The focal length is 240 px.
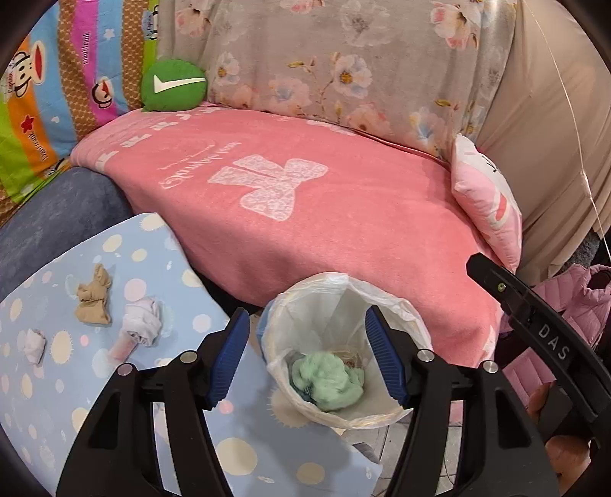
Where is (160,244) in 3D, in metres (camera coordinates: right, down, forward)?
(-0.283, -0.006, 0.394)

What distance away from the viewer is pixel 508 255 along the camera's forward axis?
53.5 centimetres

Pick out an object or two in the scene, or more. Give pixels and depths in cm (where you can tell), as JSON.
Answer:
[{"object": "smaller white wad", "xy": [34, 346]}, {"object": "tan crumpled wad", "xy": [94, 296]}, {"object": "blue dotted table", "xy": [46, 382]}, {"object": "green round cushion", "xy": [174, 86], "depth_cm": 79.3}, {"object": "pink jacket", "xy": [573, 306]}, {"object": "pink pillow", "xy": [489, 203], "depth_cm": 48.4}]

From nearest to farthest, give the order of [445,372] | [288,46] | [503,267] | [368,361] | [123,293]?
[445,372] → [123,293] → [368,361] → [503,267] → [288,46]

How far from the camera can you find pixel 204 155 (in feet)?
1.866

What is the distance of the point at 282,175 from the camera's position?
0.539m

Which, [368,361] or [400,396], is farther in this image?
[368,361]

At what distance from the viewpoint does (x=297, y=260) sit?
1.343 feet

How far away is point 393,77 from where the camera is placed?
633mm

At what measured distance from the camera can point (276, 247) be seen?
1.349 feet

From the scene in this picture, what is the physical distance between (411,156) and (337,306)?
0.676m

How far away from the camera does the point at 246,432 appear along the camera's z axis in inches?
8.47

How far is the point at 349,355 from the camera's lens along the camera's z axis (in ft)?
1.565

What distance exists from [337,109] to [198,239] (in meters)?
0.734

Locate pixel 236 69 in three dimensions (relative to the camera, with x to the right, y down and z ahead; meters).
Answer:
(-0.310, -0.797, 0.790)

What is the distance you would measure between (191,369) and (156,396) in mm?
20

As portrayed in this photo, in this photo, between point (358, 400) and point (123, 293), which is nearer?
point (123, 293)

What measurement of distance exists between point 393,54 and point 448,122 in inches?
12.72
